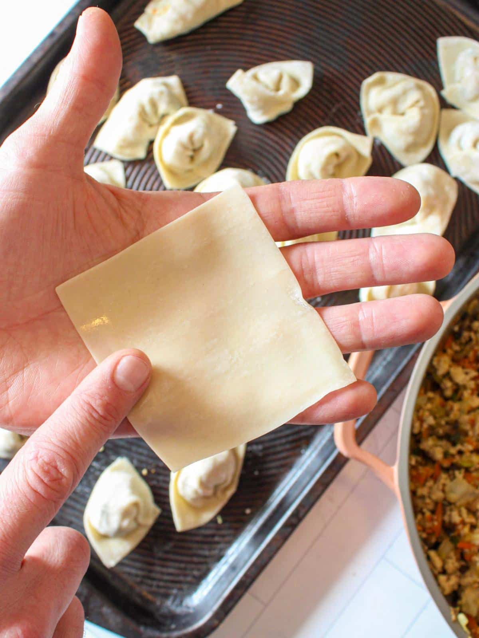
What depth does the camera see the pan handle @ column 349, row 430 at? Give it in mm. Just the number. 371
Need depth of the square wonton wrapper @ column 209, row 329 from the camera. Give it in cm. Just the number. 32.0
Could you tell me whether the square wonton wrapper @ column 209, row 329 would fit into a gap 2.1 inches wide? no
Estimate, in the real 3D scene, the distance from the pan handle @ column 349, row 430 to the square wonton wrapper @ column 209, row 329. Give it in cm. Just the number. 9.5
